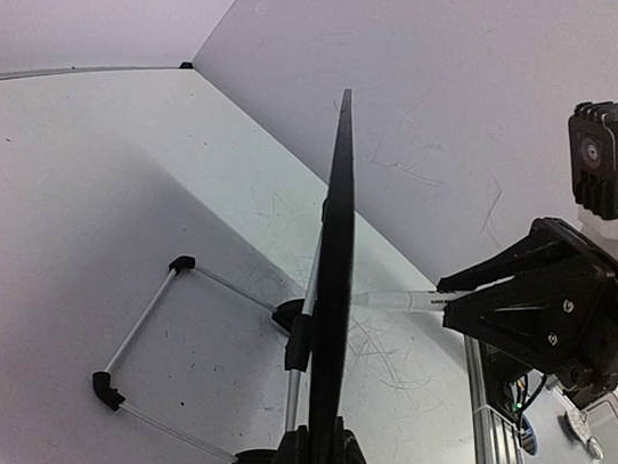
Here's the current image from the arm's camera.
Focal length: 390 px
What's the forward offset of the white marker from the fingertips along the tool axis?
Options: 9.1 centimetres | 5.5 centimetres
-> 9.1 centimetres
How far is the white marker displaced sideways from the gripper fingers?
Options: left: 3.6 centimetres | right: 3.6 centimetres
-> right: 3.6 centimetres
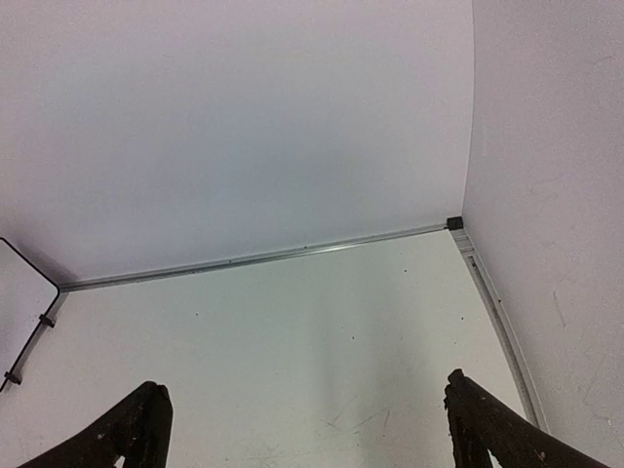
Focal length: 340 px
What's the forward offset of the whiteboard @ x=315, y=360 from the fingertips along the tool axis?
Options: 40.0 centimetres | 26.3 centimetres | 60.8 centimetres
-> 26.3 centimetres
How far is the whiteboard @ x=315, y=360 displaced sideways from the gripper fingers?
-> right: 1.3 centimetres
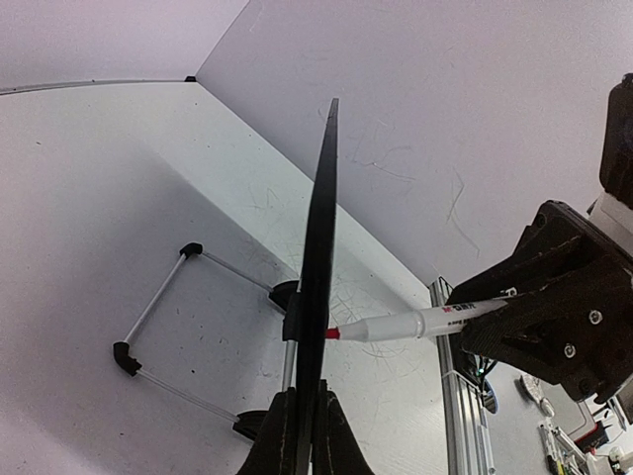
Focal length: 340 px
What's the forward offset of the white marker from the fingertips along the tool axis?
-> 2.1 centimetres
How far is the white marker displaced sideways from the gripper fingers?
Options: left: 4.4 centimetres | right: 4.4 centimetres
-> right: 4.4 centimetres
